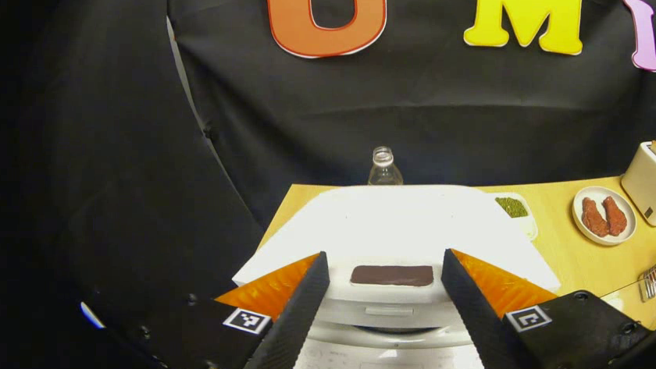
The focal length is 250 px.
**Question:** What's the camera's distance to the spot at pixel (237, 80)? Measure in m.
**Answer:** 0.56

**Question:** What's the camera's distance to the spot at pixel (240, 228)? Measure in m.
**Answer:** 0.87

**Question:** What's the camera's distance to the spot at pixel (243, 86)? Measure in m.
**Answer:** 0.57

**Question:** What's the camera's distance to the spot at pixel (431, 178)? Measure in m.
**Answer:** 0.66

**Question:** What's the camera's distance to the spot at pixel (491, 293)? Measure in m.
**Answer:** 0.09

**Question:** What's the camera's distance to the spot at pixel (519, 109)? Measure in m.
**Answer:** 0.45

